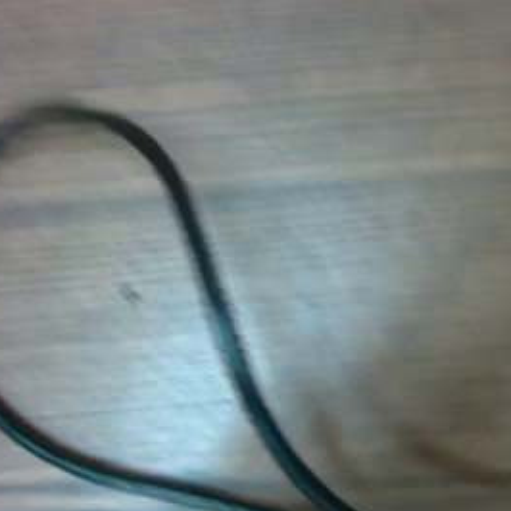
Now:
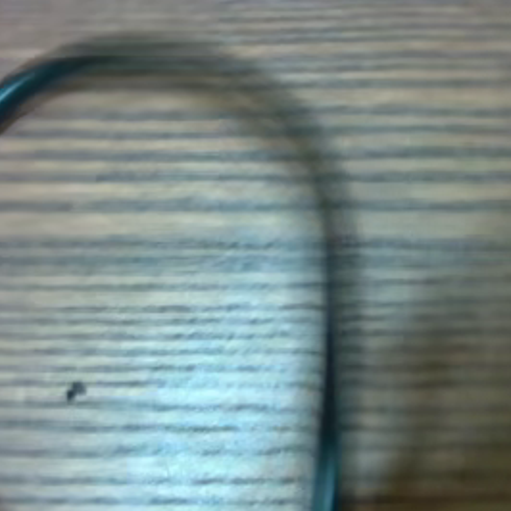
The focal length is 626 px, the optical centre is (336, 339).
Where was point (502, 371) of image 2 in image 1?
[412, 260]
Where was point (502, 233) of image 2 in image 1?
[406, 170]
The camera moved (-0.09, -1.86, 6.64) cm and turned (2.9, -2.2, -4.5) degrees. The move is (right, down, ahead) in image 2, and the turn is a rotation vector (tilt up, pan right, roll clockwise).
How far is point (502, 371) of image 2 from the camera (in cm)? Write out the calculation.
In image 1: (412, 260)
Lens distortion: small
Without the rotation = (412, 260) rotated by (-2.9, 2.2, 4.5) degrees = (441, 299)
Parallax in y = 299 - 371 = -72 px
Pixels from centre = 299 - 339 = -40 px
Depth = (focal length * move down - pixels from centre * move ahead) / parallax = (626 * (-1.86) - (-40) * 6.64) / (-72) = (-1164.36 - (-265.6)) / (-72) = -898.76 / (-72) = 12.5 cm
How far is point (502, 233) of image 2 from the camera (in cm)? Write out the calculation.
In image 1: (406, 170)
Lens distortion: small
Without the rotation = (406, 170) rotated by (-2.9, 2.2, 4.5) degrees = (441, 210)
Parallax in x = 441 - 502 = -61 px
Pixels from centre = 441 - 336 = 105 px
Depth = (focal length * move right - pixels from centre * move ahead) / parallax = (626 * (-0.09) - 105 * 6.64) / (-61) = (-56.34 - 697.2) / (-61) = -753.54 / (-61) = 12.4 cm
